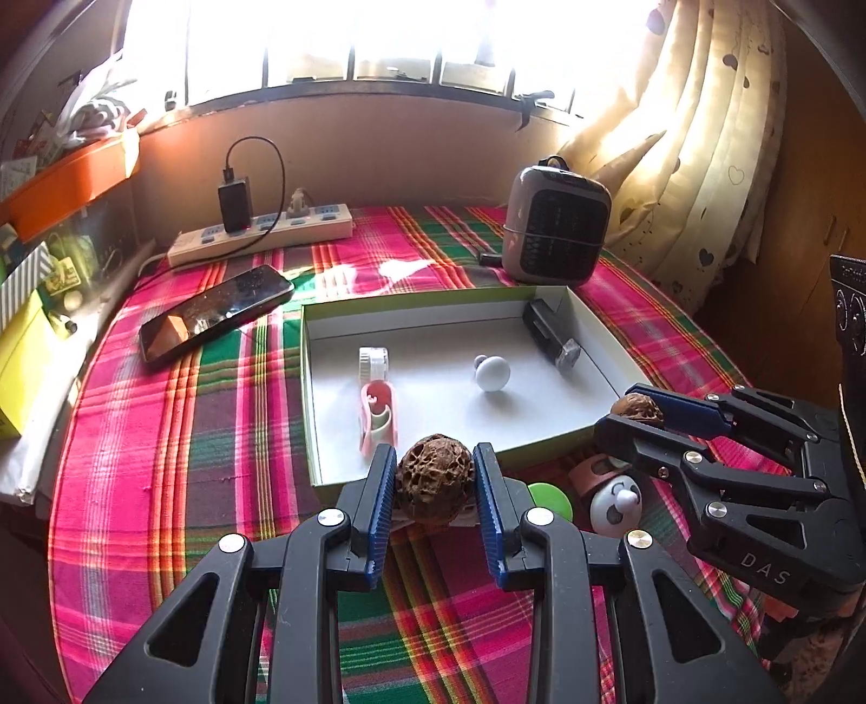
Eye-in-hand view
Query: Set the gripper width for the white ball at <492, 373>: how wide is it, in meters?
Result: 0.026 m.
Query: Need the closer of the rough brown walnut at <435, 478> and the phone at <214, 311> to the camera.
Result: The rough brown walnut.
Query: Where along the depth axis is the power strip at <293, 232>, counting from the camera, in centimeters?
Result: 36.6 cm.
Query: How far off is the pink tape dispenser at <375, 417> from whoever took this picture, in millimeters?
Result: 196 mm.
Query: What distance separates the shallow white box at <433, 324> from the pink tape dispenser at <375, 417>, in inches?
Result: 4.5 in.
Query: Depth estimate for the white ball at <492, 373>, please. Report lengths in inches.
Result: 8.9 in.
